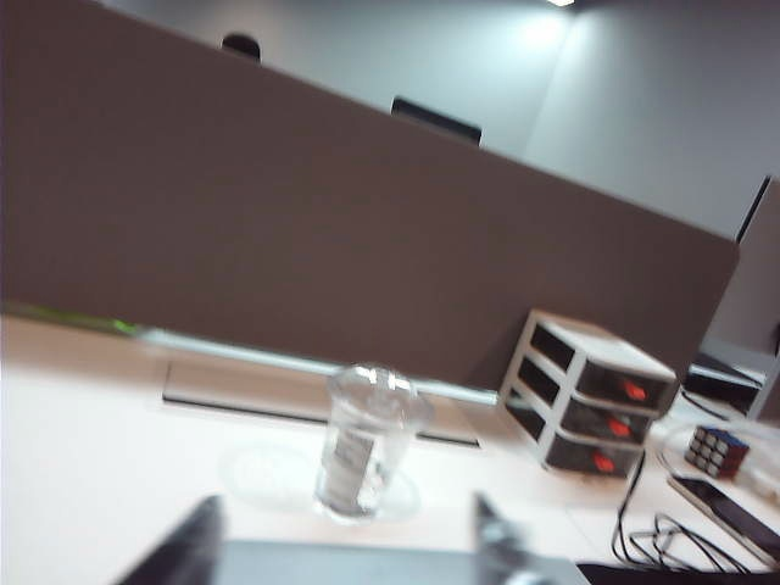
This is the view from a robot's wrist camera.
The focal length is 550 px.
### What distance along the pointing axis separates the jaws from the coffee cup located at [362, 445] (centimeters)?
The forward offset of the coffee cup located at [362, 445] from the gripper's fingertips along the approach axis is 26.4 centimeters.

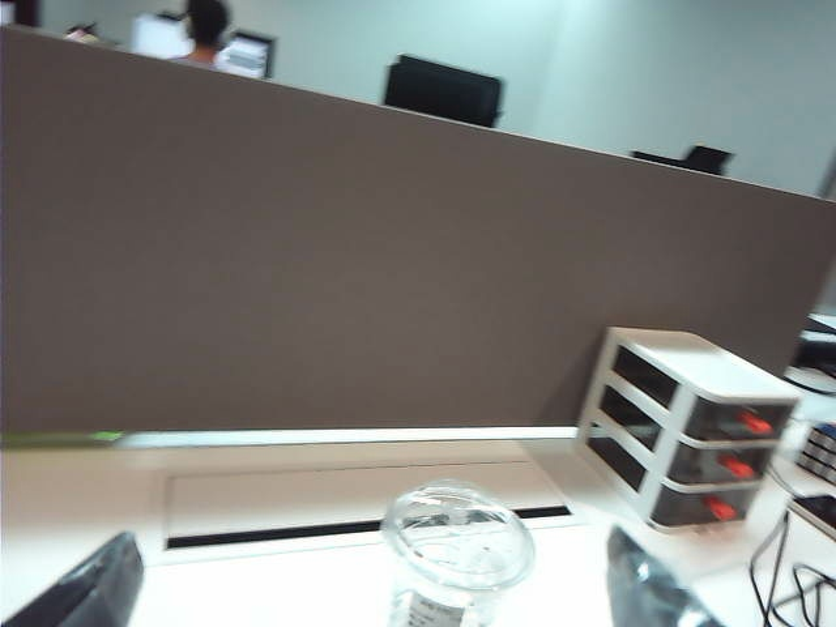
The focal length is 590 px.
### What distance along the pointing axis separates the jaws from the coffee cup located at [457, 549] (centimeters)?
The forward offset of the coffee cup located at [457, 549] from the gripper's fingertips along the approach axis is 17.8 centimeters.

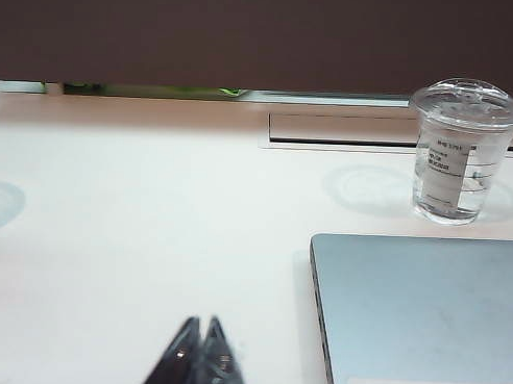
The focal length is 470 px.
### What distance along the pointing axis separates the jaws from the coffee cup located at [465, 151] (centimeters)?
The forward offset of the coffee cup located at [465, 151] from the gripper's fingertips along the approach axis is 27.4 centimeters.

